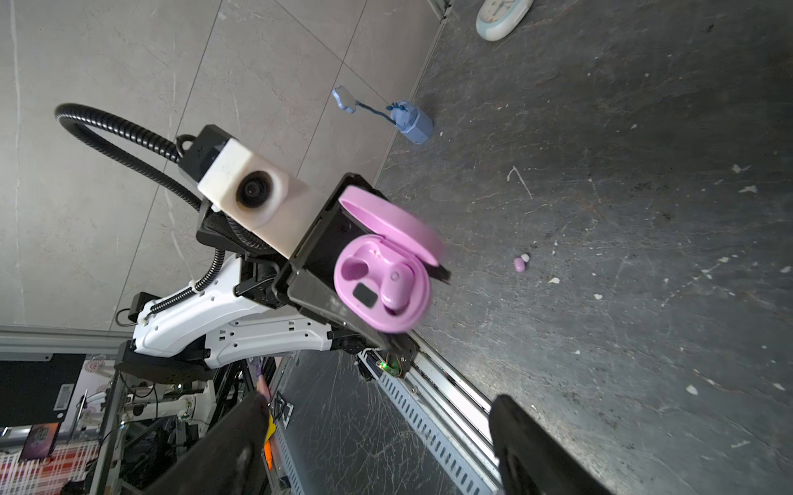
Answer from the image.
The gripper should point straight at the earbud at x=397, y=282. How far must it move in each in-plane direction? right 1.0 centimetres / up 1.4 centimetres
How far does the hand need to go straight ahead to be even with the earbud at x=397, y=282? 5.0 centimetres
